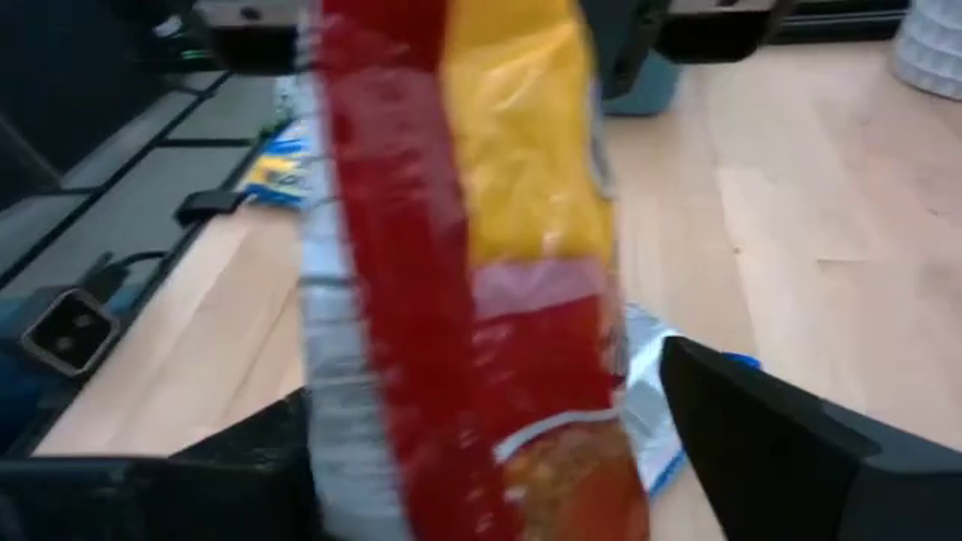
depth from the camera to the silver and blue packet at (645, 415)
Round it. Approx. 22 centimetres
